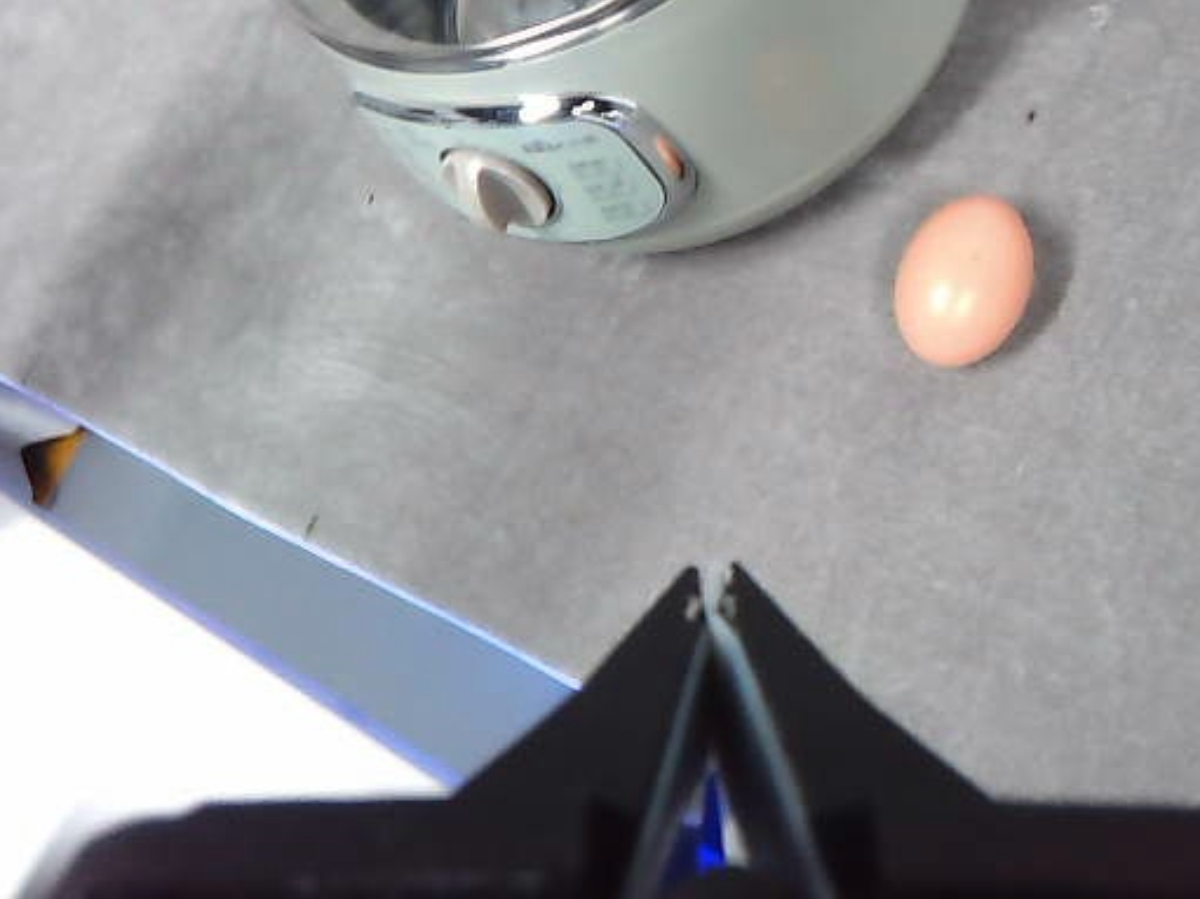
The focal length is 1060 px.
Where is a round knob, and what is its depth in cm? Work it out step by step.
Location: (499, 193)
Edge pixels: (441, 165), (551, 219)
Apparent size = √((551 − 441)² + (219 − 165)²) = 123 px
Actual size ≈ 4.0 cm
Distance = focal length × actual size ÷ apparent size = 1060 × 4.0 ÷ 123 = 34.5 cm
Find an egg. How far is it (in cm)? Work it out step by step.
Location: (963, 280)
Edge pixels: (962, 198), (962, 364)
Apparent size = 364 − 198 = 166 px
Actual size ≈ 5.5 cm
Distance = focal length × actual size ÷ apparent size = 1060 × 5.5 ÷ 166 = 35.1 cm
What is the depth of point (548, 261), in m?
0.452
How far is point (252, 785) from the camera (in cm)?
40.1
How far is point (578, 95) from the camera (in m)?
0.316
